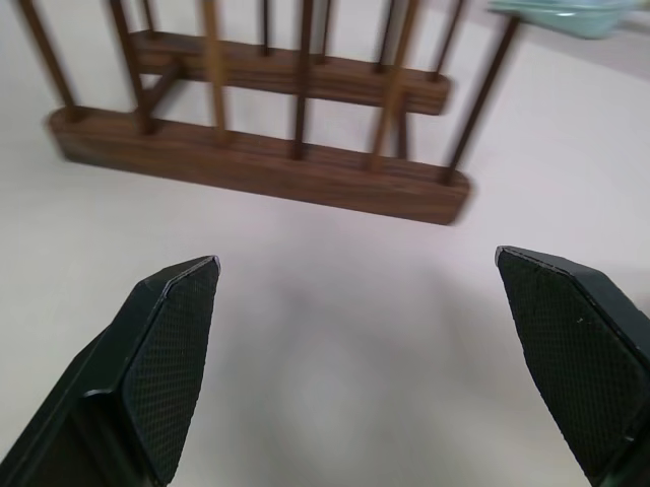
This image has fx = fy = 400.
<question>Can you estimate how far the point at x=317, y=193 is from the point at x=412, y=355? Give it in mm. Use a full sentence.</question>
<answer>Measured point to point, the point at x=412, y=355 and the point at x=317, y=193 are 86mm apart.</answer>
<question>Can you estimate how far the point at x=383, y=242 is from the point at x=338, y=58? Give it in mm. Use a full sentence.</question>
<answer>Measured point to point, the point at x=338, y=58 and the point at x=383, y=242 are 153mm apart.</answer>
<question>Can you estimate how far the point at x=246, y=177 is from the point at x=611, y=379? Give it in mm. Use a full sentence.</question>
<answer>Measured point to point, the point at x=611, y=379 and the point at x=246, y=177 are 157mm apart.</answer>
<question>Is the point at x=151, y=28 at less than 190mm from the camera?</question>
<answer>no</answer>
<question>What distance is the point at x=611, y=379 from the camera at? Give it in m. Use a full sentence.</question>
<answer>The z-distance from the camera to the point at x=611, y=379 is 0.063m.</answer>
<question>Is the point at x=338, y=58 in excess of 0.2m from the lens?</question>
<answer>yes</answer>
